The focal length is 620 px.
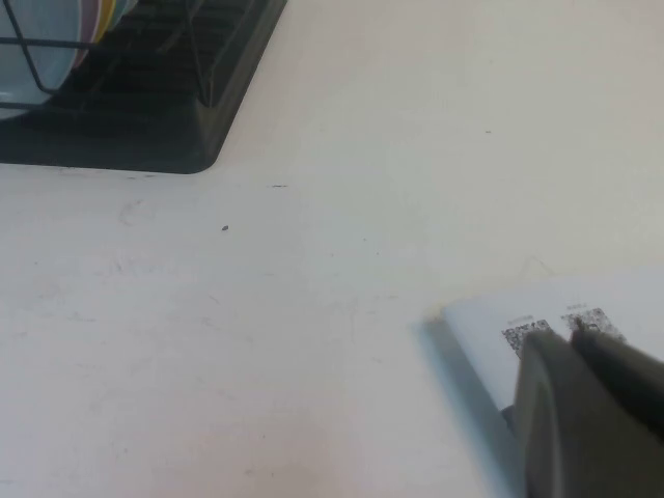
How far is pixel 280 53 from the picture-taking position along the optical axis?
0.51 metres

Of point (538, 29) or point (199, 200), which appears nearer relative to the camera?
point (199, 200)

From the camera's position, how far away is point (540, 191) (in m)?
0.36

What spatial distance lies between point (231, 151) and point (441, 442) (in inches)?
9.20

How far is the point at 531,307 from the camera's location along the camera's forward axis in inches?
10.80

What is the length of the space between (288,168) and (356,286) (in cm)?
11.1

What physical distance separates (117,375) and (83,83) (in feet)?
0.66

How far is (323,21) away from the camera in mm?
551

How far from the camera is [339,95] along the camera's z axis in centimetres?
45.1

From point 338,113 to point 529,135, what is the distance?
12.6 cm

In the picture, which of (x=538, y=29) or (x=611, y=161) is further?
(x=538, y=29)

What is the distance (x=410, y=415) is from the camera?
9.90 inches

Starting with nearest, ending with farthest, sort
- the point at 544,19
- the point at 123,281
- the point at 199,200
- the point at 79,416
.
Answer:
the point at 79,416
the point at 123,281
the point at 199,200
the point at 544,19

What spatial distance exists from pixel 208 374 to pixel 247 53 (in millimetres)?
274

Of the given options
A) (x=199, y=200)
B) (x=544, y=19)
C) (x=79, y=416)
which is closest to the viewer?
(x=79, y=416)

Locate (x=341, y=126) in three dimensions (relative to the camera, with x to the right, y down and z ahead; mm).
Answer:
(12, -87, 420)

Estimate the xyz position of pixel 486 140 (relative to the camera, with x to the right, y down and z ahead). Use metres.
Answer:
(0.103, -0.074, 0.400)

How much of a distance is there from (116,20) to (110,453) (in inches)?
11.99

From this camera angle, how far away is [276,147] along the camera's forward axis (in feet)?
1.32

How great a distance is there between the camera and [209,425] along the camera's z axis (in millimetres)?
251

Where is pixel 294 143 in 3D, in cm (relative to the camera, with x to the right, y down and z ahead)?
(-1.9, -7.3, 40.5)

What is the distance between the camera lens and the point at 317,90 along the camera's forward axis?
45.7 centimetres

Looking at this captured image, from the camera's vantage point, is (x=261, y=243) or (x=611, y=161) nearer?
(x=261, y=243)
